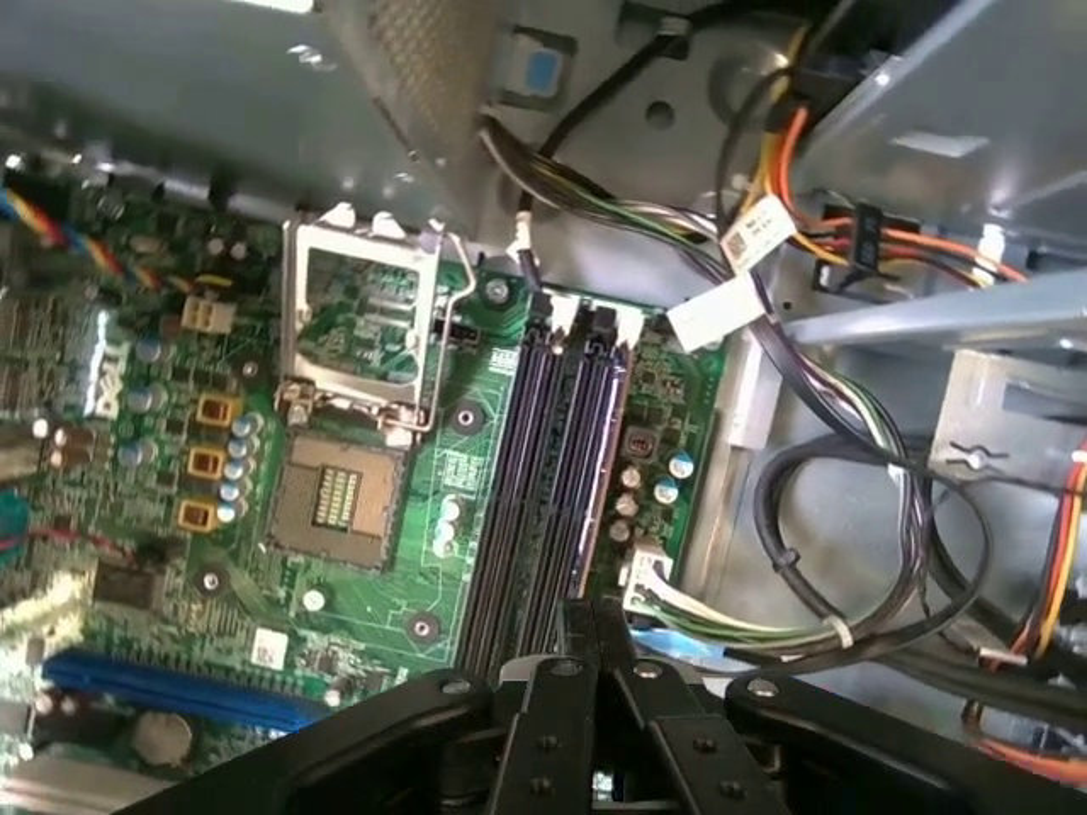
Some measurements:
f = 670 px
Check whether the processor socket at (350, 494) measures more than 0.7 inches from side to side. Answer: yes
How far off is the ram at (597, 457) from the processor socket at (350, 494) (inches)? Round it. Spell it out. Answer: three inches
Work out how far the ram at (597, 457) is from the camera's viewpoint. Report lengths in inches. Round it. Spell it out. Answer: nine inches
